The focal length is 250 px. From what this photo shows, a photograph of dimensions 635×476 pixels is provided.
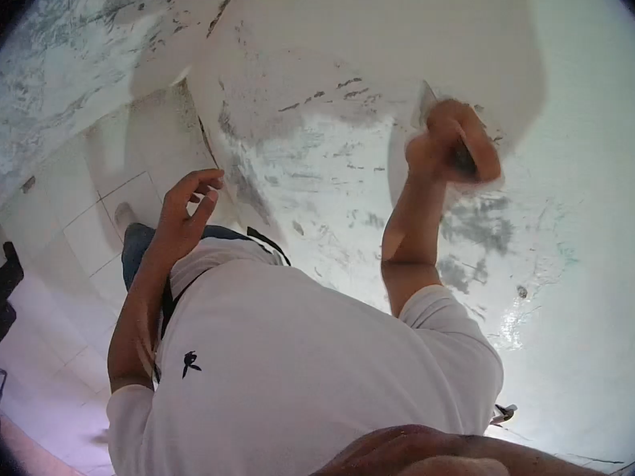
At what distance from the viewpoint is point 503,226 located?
0.326 meters

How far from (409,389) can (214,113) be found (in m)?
1.103

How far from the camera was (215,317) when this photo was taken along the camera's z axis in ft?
0.811

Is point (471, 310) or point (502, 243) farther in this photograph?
point (471, 310)

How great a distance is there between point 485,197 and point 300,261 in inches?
30.23

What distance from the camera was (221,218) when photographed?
137.8 cm

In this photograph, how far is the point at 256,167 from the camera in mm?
866

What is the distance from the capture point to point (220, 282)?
0.980ft

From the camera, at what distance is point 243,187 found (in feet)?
3.480

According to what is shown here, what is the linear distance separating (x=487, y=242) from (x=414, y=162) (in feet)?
0.865

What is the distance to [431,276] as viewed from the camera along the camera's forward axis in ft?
1.218

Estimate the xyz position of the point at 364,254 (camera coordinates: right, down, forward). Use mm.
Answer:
(127, 46, 671)

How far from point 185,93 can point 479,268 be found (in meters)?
1.422

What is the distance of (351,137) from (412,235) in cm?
24.8

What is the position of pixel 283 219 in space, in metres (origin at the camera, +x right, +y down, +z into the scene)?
(-0.127, -0.069, 0.920)

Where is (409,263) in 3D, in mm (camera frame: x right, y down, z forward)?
(155, 43, 394)

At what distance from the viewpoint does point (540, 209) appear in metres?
0.258

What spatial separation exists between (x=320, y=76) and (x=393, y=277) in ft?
1.386

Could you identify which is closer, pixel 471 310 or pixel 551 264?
pixel 551 264

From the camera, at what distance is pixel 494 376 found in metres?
0.182
